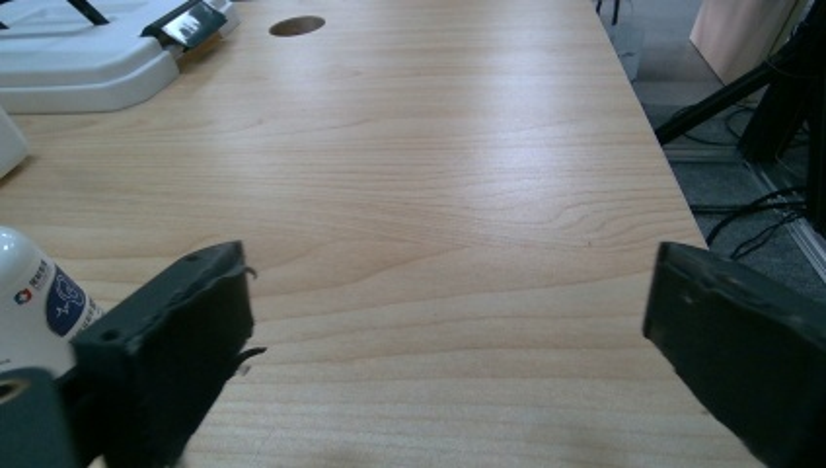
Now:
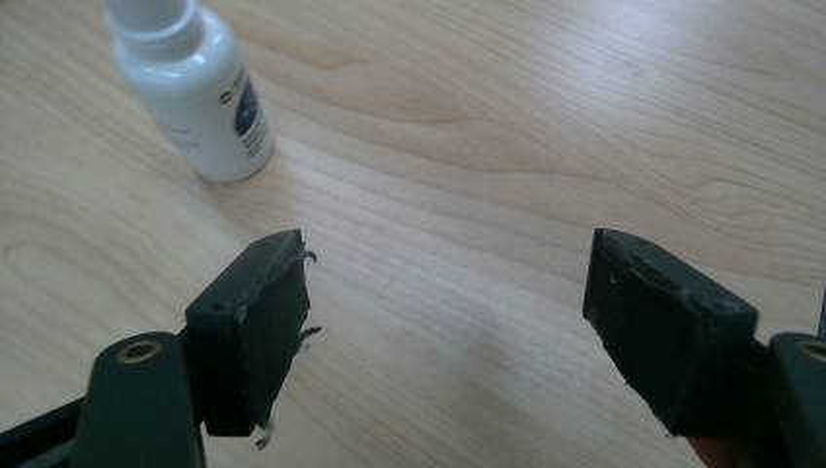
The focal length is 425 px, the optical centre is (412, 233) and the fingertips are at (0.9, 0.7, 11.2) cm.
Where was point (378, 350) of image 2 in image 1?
out of view
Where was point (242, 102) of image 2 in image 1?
[52, 298]
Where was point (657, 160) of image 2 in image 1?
[509, 212]
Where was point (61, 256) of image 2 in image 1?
out of view
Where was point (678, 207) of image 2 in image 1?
[545, 242]
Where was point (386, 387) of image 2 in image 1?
out of view
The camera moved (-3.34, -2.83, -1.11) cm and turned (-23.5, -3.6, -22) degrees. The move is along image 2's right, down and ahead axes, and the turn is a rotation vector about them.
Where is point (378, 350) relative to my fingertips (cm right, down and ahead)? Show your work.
In image 1: out of view, so can't triangulate
Estimated depth ≈ 13.2 cm
Right of the camera = (x - centre x) * depth / focal length = (378 - 412) * 13.2 / 425 = -1.1 cm
Down from the camera = (y - centre y) * depth / focal length = (350 - 233) * 13.2 / 425 = 3.6 cm
Offset = (right, down, depth) - fingertips = (-1.1, 3.6, 13.2) - (0.9, 0.7, 11.2) = (-2.0, 2.9, 2.0) cm
Between the fingers? no
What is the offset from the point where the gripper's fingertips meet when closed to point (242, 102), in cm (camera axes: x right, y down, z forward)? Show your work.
In image 1: (52, 298)
Lens distortion: small
Without the rotation = (52, 298) rotated by (23.5, 3.6, 22) degrees = (102, -17)
Shift in x = 102 - 242 = -140 px
Pixels from centre = 102 - 412 = -310 px
Depth = (focal length * move right - pixels from centre * move ahead) / shift = (425 * (-3.34) - (-310) * (-1.11)) / (-140) = (-1419.5 - 344.1) / (-140) = -1763.6 / (-140) = 12.6 cm
Right of the camera = (x - centre x) * depth / focal length = (242 - 412) * 12.6 / 425 = -5.0 cm
Down from the camera = (y - centre y) * depth / focal length = (102 - 233) * 12.6 / 425 = -3.9 cm
Offset = (right, down, depth) - fingertips = (-5.0, -3.9, 12.6) - (0.9, 0.7, 11.2) = (-5.9, -4.6, 1.4) cm
Between the fingers? no
